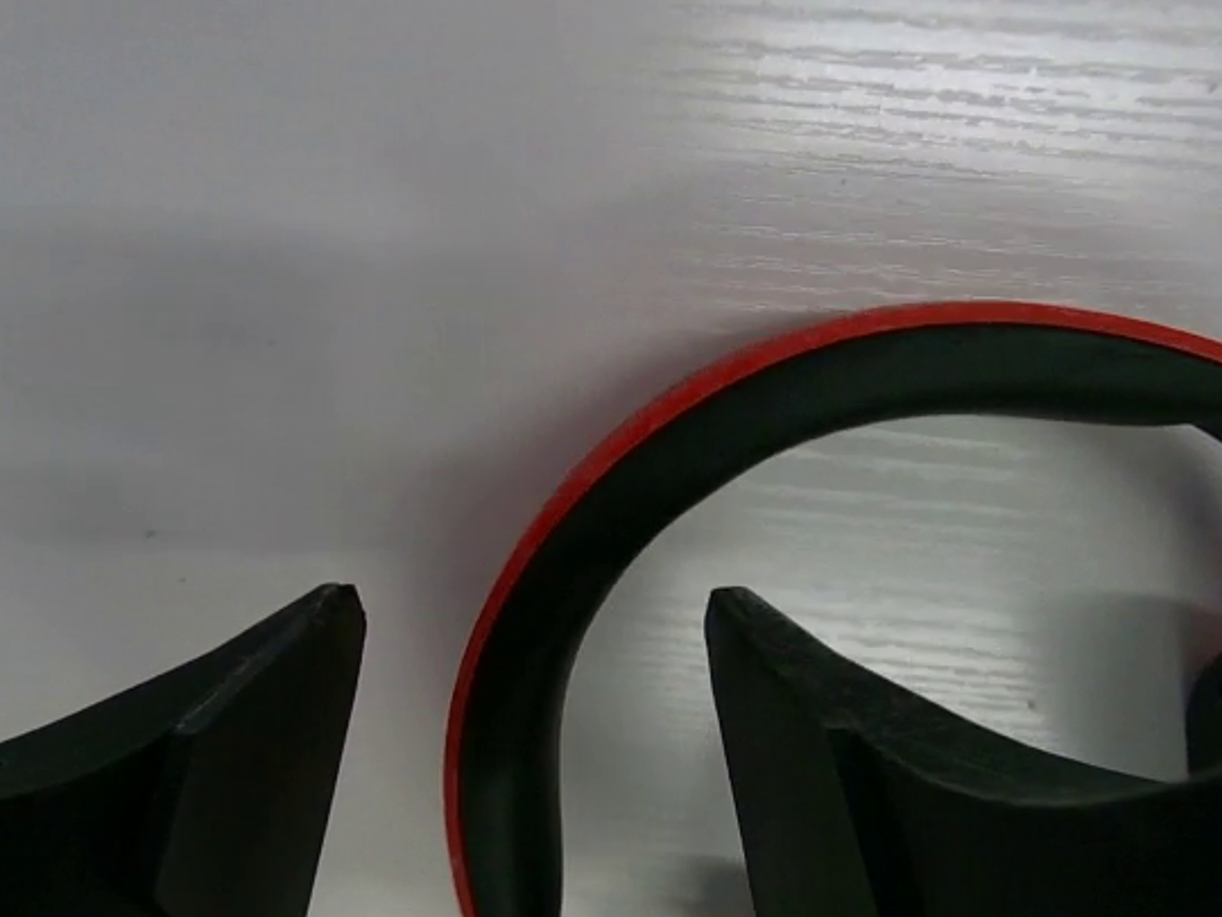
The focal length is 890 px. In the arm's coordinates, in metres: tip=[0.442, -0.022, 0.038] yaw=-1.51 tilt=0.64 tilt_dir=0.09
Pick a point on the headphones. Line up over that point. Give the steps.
Headphones: pixel (1012, 358)
Going straight down, the gripper lands at: (528, 602)
Offset right in the picture ≈ 0.070 m
Offset up in the picture ≈ 0.042 m
Picture right, in the arm's axes = (cos(yaw), sin(yaw)) = (cos(-1.51), sin(-1.51)) = (0.061, -0.998)
Picture up, in the arm's axes = (-sin(yaw), cos(yaw)) = (0.998, 0.061)
Move = offset right * picture right + offset up * picture up = 0.070 * (0.061, -0.998) + 0.042 * (0.998, 0.061) = (0.046, -0.067) m
New position = tip + move = (0.442, -0.022) + (0.046, -0.067) = (0.488, -0.089) m
Distance to move = sqrt(0.046^2 + (-0.067)^2) = 0.081 m
Lined up before moving (within 0.02 m)? 0.081 >= 0.02, so no
